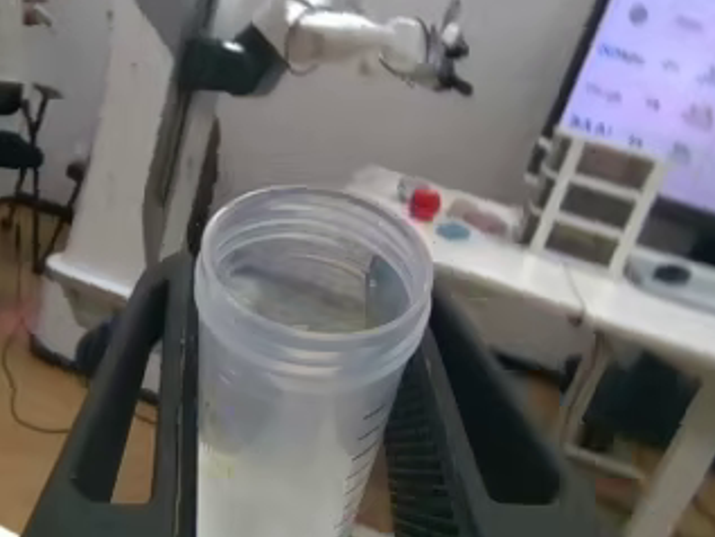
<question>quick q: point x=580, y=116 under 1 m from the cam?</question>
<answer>no</answer>
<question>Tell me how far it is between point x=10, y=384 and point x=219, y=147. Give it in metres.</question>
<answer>Straight line: 1.64 m.</answer>
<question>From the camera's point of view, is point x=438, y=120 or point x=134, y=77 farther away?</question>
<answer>Point x=438, y=120 is more distant.</answer>
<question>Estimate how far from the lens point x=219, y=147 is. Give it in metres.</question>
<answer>I'd estimate 3.22 m.</answer>
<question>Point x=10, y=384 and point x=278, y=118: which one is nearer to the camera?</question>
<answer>Point x=10, y=384 is nearer.</answer>
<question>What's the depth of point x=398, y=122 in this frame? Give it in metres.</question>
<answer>I'd say 3.07 m.</answer>
